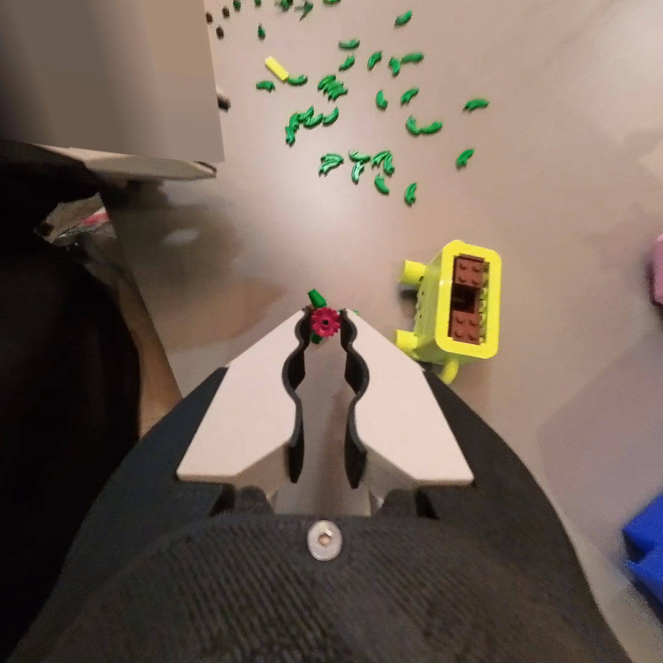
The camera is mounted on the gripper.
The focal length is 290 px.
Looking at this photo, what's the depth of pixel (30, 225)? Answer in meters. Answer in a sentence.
In camera coordinates, pixel (30, 225) has a depth of 0.21 m.
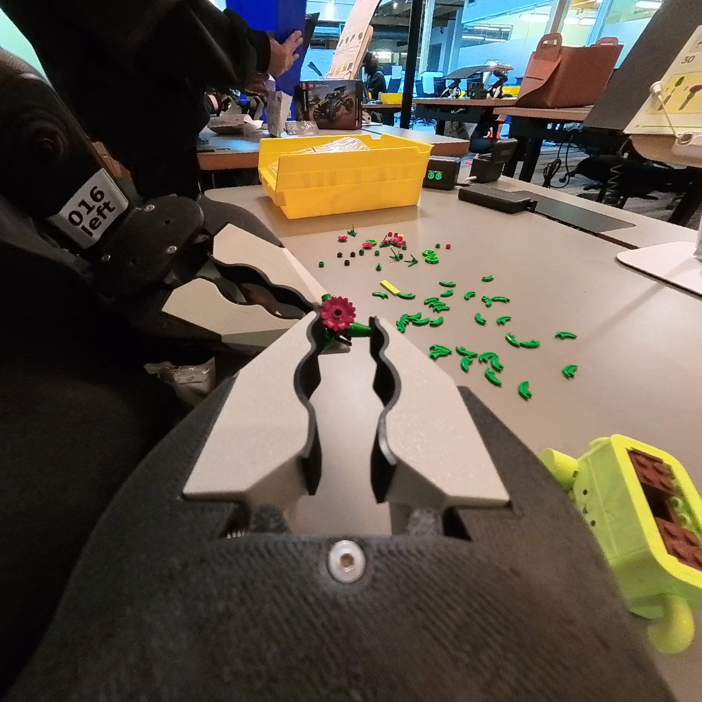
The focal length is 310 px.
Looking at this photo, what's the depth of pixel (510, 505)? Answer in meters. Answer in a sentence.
In camera coordinates, pixel (510, 505) has a depth of 0.06 m.
